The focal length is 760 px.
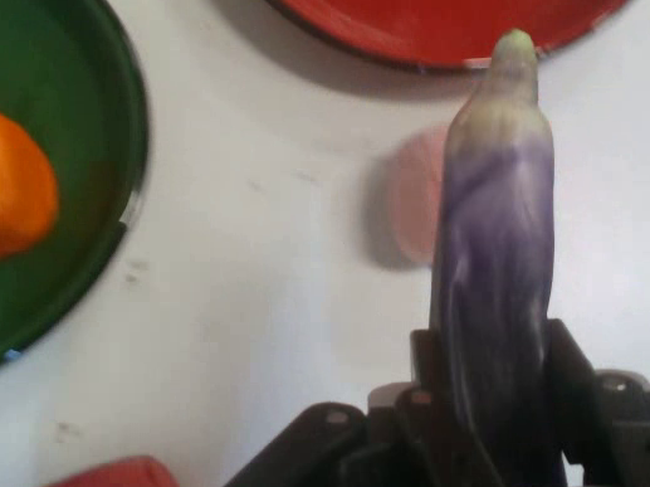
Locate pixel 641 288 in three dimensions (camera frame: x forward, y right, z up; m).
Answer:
(0.375, 0.157, -0.022)

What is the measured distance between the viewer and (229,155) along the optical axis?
37.0 centimetres

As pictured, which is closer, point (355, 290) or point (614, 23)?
point (355, 290)

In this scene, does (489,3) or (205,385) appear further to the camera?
(489,3)

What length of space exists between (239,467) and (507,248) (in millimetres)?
219

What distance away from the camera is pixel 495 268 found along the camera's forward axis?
160mm

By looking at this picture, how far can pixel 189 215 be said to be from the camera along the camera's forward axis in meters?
0.362

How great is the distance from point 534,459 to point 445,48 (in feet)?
0.857

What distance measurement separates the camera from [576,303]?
0.369m

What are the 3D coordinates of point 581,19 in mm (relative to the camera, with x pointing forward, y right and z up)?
(372, 126, 110)

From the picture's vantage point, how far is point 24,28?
1.206 feet

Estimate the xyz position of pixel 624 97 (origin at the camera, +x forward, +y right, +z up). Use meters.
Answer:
(0.394, 0.156, 0.076)

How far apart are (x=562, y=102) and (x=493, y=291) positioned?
0.261 m

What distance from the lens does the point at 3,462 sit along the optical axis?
1.093 feet

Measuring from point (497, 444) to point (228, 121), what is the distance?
25.3 cm

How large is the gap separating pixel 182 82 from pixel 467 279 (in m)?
0.250

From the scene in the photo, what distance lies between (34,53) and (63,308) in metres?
0.128

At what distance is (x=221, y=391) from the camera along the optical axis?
34.6cm

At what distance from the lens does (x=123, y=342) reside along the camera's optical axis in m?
0.348

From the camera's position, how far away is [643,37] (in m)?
0.402

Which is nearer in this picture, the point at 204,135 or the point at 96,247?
the point at 96,247
